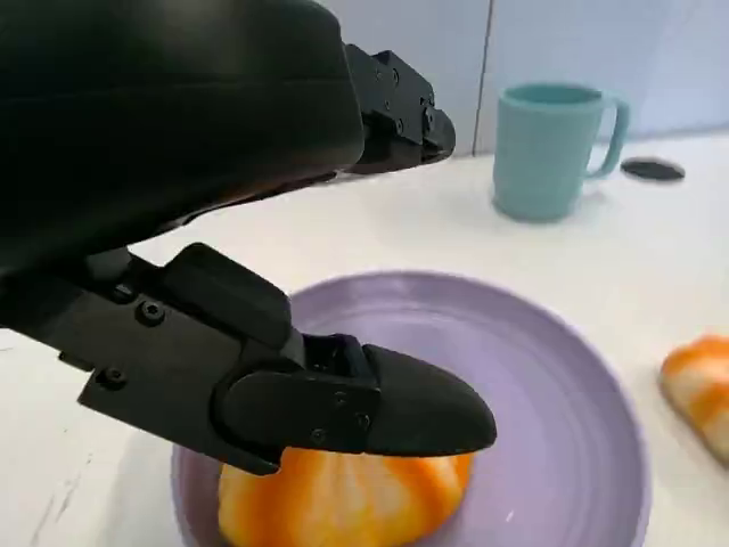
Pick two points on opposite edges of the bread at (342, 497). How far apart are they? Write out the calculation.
Actual span ≈ 8.9 cm
Edges: (219, 497), (463, 497)
Apparent span = 463 − 219 = 244 px
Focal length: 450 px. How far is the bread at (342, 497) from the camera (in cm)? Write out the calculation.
Distance from the camera = focal length × actual span / apparent span = 450 × 8.9 / 244 = 16.4 cm
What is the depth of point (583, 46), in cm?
43.7
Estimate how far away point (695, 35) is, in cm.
44.9
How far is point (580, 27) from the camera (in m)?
0.425
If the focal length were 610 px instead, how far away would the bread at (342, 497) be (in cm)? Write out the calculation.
Distance from the camera = focal length × actual span / apparent span = 610 × 8.9 / 244 = 22.2 cm
